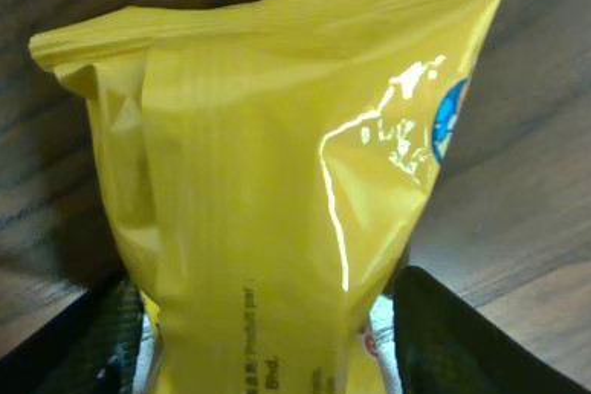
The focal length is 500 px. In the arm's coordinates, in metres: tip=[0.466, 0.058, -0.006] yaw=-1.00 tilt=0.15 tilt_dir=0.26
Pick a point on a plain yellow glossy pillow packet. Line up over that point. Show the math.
Plain yellow glossy pillow packet: at (275, 103)
Going straight down, the gripper lands at: (258, 307)
Offset right in the image ≈ 0.003 m
Offset up in the image ≈ 0.045 m
Image right, in the arm's axes = (cos(yaw), sin(yaw)) = (cos(-1.00), sin(-1.00)) = (0.540, -0.841)
Image up, in the arm's axes = (-sin(yaw), cos(yaw)) = (0.841, 0.540)
Move = offset right · image right + offset up · image up = 0.003 · (0.540, -0.841) + 0.045 · (0.841, 0.540) = (0.039, 0.022) m
Goal = tip + move = (0.466, 0.058) + (0.039, 0.022) = (0.505, 0.080) m
Length of the move = √(0.039² + 0.022²) = 0.045 m
Lined up before moving (within 0.02 m)? 0.045 ≥ 0.02, so no
